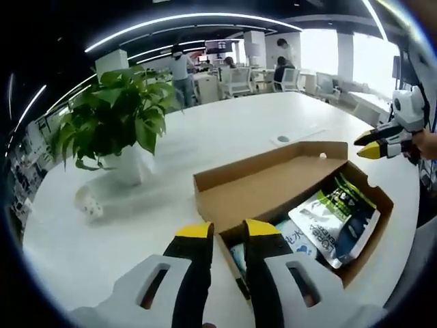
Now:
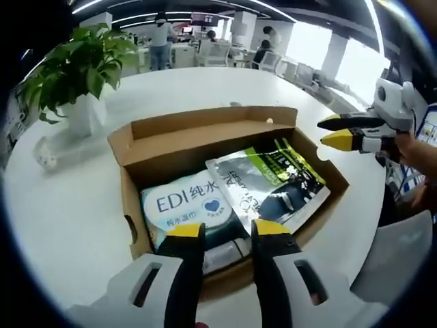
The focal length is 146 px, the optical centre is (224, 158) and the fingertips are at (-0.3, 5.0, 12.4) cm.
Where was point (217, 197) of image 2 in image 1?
[304, 242]
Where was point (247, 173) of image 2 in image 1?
[322, 216]
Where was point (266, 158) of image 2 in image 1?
[333, 198]
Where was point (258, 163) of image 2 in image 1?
[328, 205]
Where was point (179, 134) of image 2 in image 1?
[243, 182]
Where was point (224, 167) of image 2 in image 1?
[304, 215]
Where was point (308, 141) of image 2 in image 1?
[360, 172]
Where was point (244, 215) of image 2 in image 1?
[326, 252]
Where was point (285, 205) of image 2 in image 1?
[351, 235]
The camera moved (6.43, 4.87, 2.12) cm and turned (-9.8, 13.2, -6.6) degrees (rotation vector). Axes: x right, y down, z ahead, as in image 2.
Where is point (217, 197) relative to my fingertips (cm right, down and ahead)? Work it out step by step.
In image 1: (304, 242)
Lens distortion: too large to triangulate
Estimated depth ≈ 16.3 cm
Right of the camera = (x - centre x) × depth / focal length = (217 - 224) × 16.3 / 146 = -0.8 cm
Down from the camera = (y - centre y) × depth / focal length = (197 - 158) × 16.3 / 146 = 4.4 cm
Offset = (right, down, depth) - fingertips = (-0.8, 4.4, 16.3) - (-0.3, 5.0, 12.4) = (-0.5, -0.6, 3.9) cm
Between the fingers? no
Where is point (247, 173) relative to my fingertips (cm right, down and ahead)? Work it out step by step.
In image 1: (322, 216)
Lens distortion: too large to triangulate
Estimated depth ≈ 18.9 cm
Right of the camera = (x - centre x) × depth / focal length = (247 - 224) × 18.9 / 146 = 3.0 cm
Down from the camera = (y - centre y) × depth / focal length = (173 - 158) × 18.9 / 146 = 1.9 cm
Offset = (right, down, depth) - fingertips = (3.0, 1.9, 18.9) - (-0.3, 5.0, 12.4) = (3.3, -3.1, 6.5) cm
Between the fingers? no
